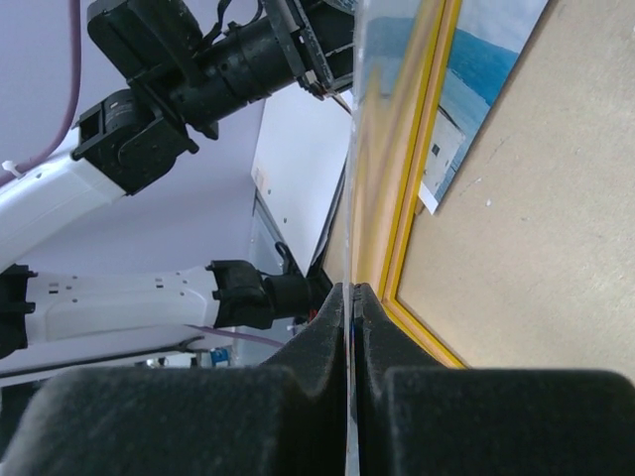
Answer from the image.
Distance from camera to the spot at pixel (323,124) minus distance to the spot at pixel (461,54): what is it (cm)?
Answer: 23.5 cm.
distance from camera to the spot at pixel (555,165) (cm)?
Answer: 27.0 cm.
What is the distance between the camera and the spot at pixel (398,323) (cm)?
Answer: 43.1 cm.
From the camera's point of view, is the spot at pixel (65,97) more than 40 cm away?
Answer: Yes.
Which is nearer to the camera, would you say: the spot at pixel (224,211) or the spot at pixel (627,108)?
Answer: The spot at pixel (627,108).
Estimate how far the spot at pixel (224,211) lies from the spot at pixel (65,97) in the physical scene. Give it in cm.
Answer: 31.4 cm.
